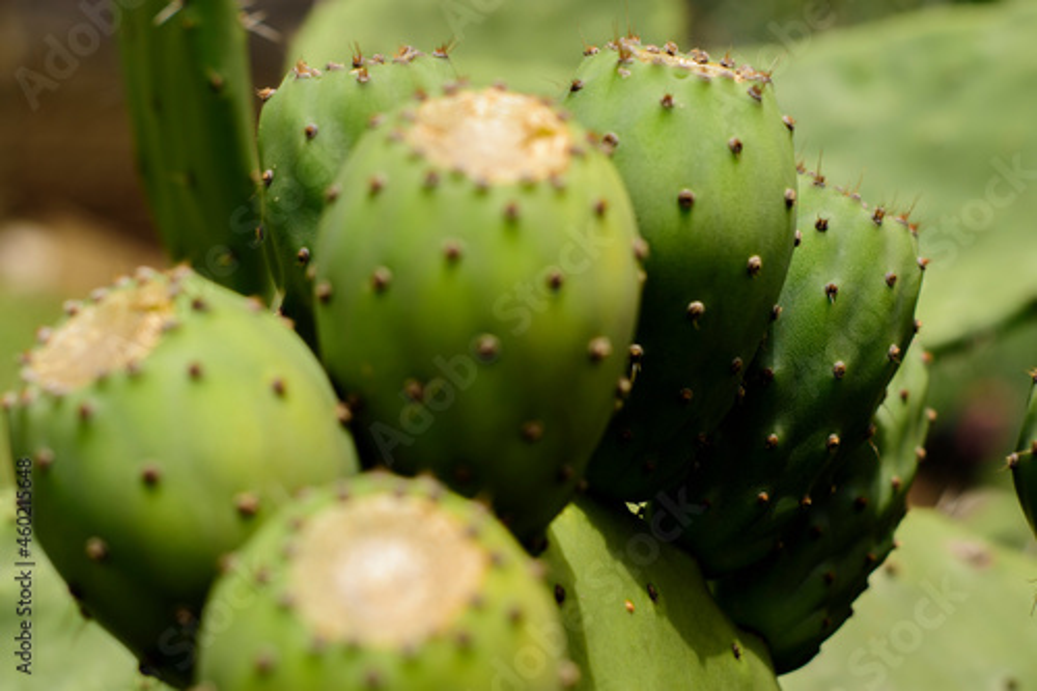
> Determine the length of the green cactus fruit at (691, 237). Use cm.
6.8 cm
